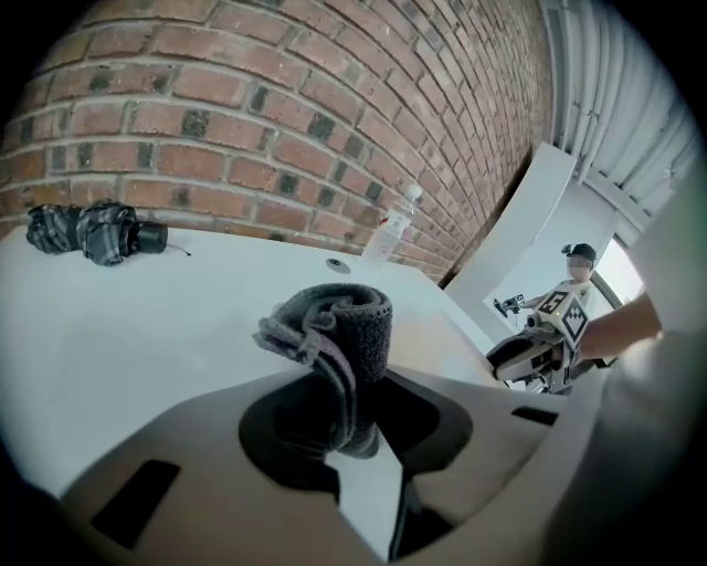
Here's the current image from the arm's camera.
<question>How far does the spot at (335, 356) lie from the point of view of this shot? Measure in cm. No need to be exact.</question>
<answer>7 cm.</answer>
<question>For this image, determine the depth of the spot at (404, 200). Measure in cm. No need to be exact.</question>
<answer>35 cm.</answer>
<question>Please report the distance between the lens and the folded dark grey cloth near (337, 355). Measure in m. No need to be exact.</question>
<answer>0.07 m.</answer>
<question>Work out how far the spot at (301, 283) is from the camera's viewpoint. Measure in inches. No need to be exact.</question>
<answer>10 in.</answer>
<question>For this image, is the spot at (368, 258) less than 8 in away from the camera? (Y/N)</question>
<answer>N.</answer>
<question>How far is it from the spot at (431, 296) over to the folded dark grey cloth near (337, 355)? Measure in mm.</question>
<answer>503 mm.</answer>
